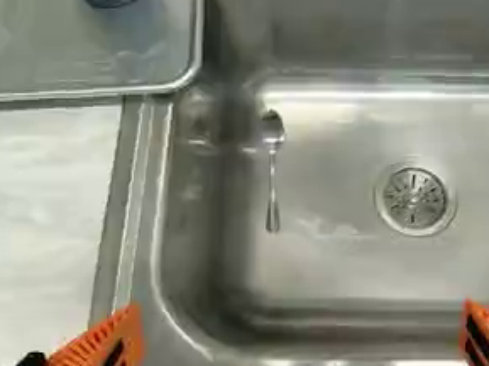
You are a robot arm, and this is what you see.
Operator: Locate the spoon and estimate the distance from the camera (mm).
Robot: (273, 146), 568 millimeters
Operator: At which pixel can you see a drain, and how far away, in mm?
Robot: (417, 199), 557 millimeters
